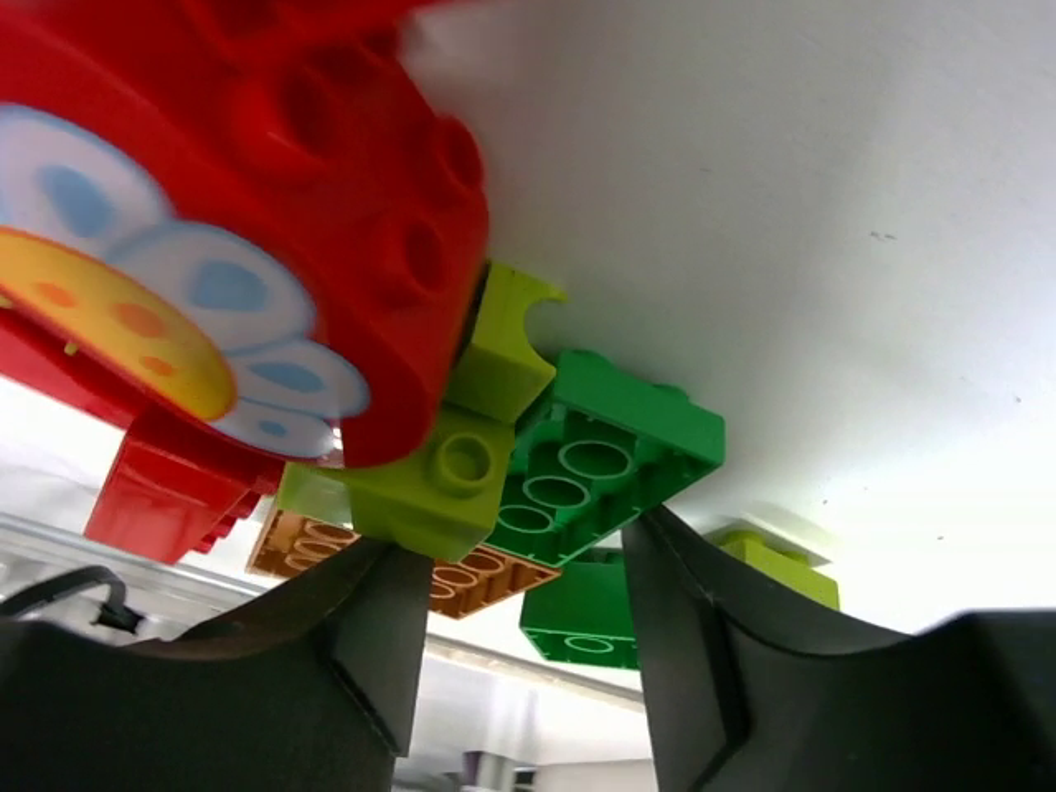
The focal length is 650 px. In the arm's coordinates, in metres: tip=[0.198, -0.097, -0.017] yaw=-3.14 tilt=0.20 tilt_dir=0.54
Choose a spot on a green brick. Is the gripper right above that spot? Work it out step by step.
Green brick: pixel (611, 444)
Going straight down, the gripper lands at: (527, 498)
Offset right in the image ≈ 0.016 m
Offset up in the image ≈ 0.046 m
Image right, in the arm's axes = (cos(yaw), sin(yaw)) = (cos(-3.14), sin(-3.14)) = (-1.000, -0.002)
Image up, in the arm's axes = (-sin(yaw), cos(yaw)) = (0.002, -1.000)
Move = offset right × image right + offset up × image up = 0.016 × (-1.000, -0.002) + 0.046 × (0.002, -1.000) = (-0.016, -0.046) m
New position = tip + move = (0.198, -0.097) + (-0.016, -0.046) = (0.182, -0.143) m
Length of the move = √((-0.016)² + (-0.046)²) = 0.049 m
Lined up (within 0.02 m)? 0.049 ≥ 0.02, so no
